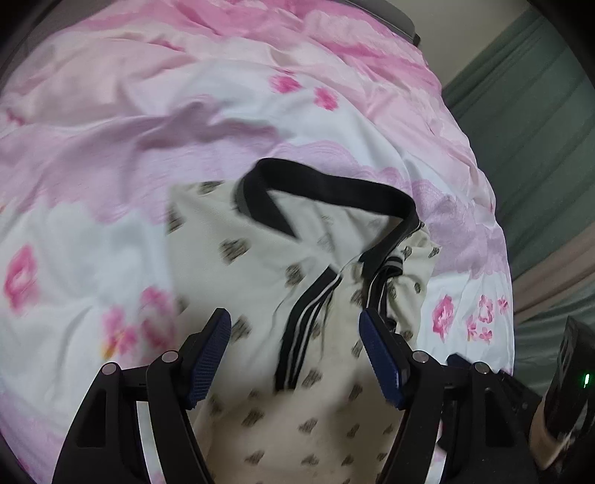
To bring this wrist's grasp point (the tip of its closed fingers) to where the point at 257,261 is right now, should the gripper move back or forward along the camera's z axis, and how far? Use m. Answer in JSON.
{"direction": "forward", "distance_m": 0.054}

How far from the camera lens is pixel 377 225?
0.229m

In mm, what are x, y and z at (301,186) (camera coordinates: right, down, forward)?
(5, -59, 197)

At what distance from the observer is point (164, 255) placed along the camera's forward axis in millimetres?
160

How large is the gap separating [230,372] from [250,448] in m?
0.094

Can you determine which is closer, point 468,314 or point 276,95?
point 276,95

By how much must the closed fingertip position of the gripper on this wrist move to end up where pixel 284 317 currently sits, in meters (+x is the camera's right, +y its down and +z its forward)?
(-0.009, 0.020, 0.065)

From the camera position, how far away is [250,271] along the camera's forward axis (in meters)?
0.186

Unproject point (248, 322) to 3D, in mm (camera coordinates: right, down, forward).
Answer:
(-38, 57, 183)

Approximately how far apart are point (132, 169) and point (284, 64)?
30.3 centimetres

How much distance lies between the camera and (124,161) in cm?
15.0

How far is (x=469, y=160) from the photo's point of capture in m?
0.370

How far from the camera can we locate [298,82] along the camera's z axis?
0.721 ft

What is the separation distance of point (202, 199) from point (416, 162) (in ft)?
0.803

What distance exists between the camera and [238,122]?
17.6 centimetres

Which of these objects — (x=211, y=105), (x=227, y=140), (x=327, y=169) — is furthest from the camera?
(x=327, y=169)

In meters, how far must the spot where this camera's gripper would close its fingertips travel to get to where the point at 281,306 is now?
0.067

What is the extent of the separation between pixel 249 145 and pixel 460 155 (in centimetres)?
45.5

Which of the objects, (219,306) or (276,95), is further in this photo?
(276,95)

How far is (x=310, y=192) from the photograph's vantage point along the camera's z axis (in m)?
0.203

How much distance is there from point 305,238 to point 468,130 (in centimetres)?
190.8

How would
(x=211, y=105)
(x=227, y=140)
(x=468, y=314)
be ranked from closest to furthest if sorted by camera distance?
(x=211, y=105) → (x=227, y=140) → (x=468, y=314)

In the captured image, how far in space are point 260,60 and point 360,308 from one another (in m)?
0.405

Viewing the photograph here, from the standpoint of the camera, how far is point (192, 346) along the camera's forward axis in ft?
0.261

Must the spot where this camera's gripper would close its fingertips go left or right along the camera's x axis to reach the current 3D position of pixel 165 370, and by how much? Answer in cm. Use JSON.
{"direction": "left", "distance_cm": 4.6}

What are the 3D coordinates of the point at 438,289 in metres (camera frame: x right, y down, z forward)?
(0.229, 0.058, 0.311)
